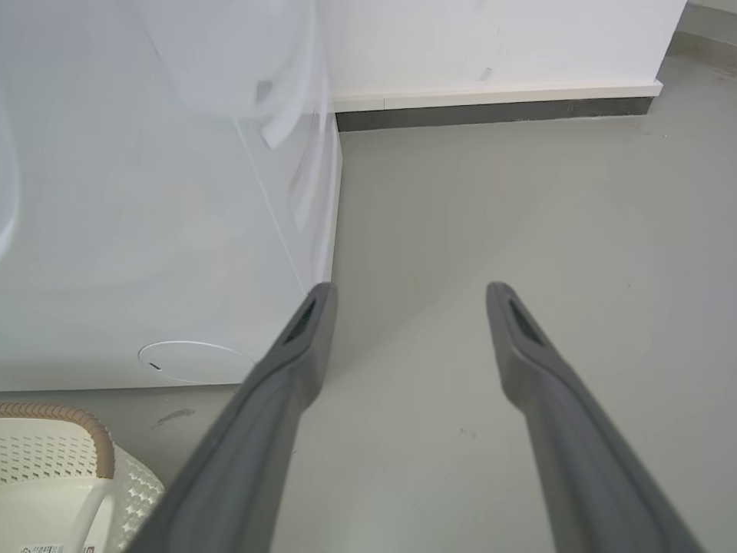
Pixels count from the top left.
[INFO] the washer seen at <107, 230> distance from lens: 26.2 centimetres.
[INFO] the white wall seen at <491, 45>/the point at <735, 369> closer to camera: The point at <735, 369>.
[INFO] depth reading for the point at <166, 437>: 46.5 centimetres.
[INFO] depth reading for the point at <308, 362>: 8.8 centimetres.
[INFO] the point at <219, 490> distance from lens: 6.2 centimetres.
